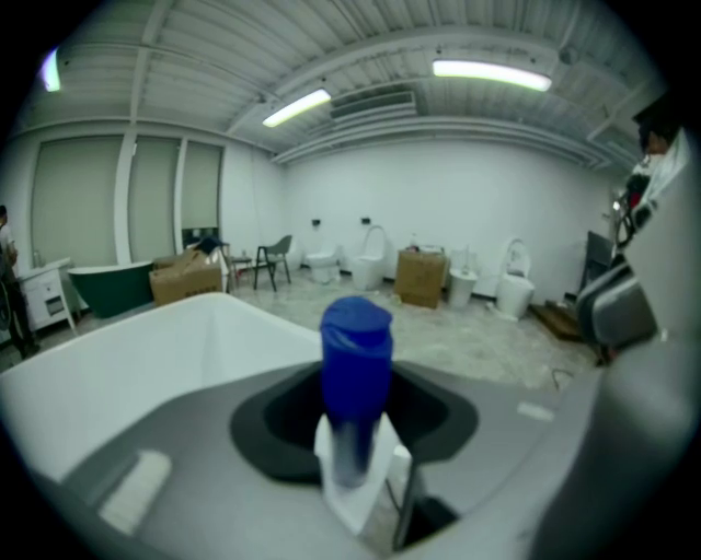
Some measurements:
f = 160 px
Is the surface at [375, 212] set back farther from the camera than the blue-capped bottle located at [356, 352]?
yes

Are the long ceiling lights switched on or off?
Switched on

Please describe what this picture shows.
A fisheye view from a gripper shows a blue cylindrical object up close, with bathtubs, toilets, cardboard boxes and chairs in a white-walled room behind it.

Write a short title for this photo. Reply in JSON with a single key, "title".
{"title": "Gripper View of a Bathroom Fixture Room"}

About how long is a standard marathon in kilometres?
About 42 kilometres

